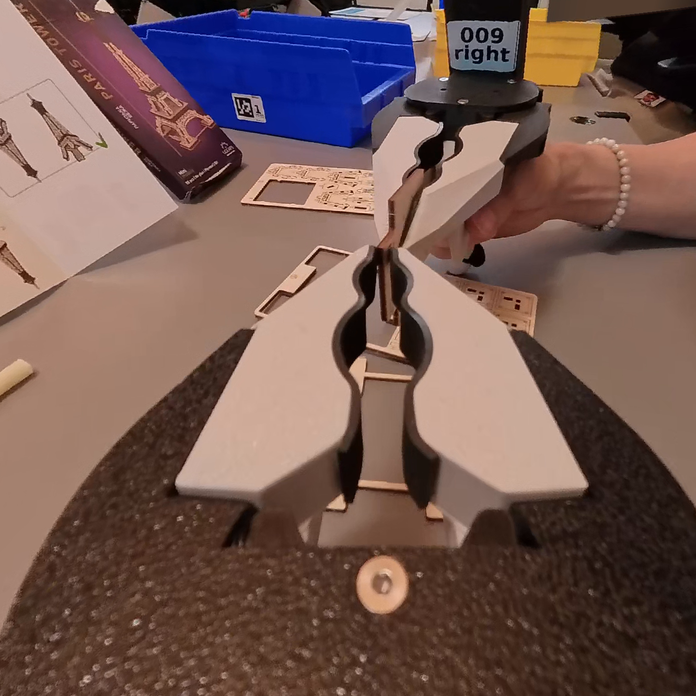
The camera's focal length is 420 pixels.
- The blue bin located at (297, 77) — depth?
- 16.7 inches
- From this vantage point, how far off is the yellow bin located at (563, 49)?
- 25.5 inches
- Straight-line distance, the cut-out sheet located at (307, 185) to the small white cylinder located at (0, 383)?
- 10.9 inches
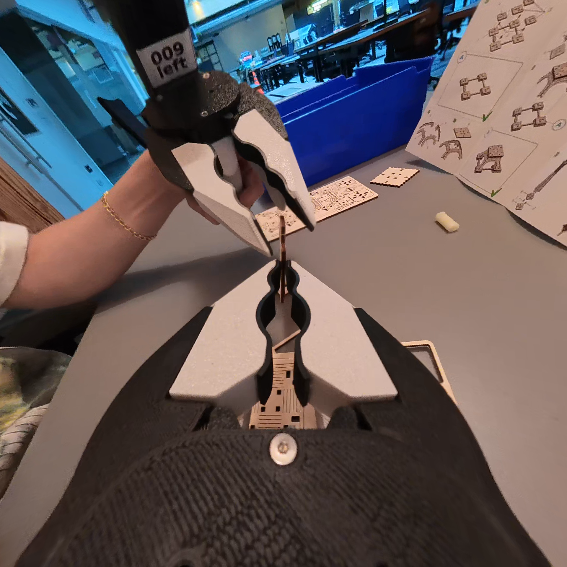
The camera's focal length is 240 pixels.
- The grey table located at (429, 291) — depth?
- 7.7 inches
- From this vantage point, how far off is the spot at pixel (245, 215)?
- 5.8 inches
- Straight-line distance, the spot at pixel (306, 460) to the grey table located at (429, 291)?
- 7.5 inches
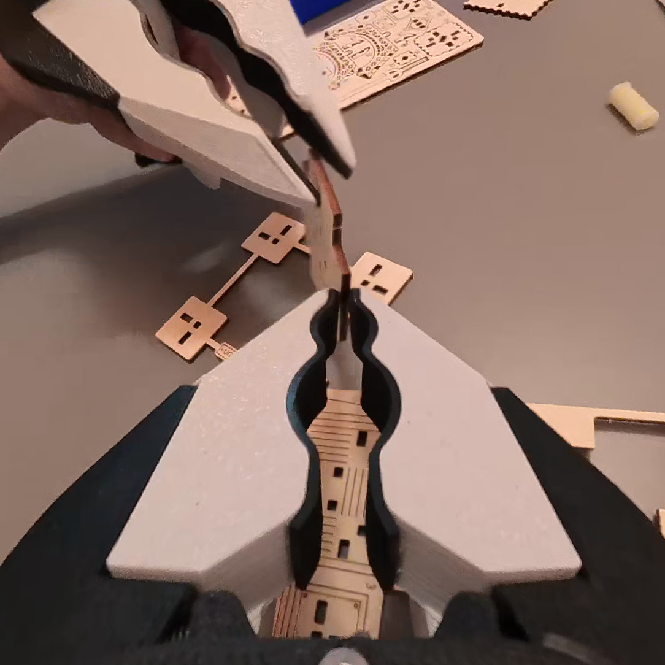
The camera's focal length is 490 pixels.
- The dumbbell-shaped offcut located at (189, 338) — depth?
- 8.6 inches
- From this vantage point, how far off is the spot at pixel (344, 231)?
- 9.3 inches
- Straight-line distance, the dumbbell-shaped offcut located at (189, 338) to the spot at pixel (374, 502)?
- 6.4 inches
